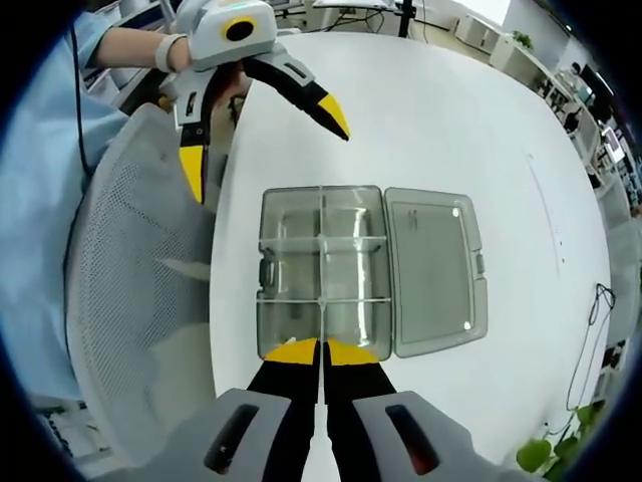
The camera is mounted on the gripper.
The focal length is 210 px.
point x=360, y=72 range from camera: 312 millimeters.
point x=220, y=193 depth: 271 millimeters.
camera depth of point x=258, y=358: 201 millimeters.
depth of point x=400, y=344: 167 millimeters.
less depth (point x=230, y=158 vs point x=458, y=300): Point x=458, y=300.
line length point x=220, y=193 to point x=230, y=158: 53 millimeters.
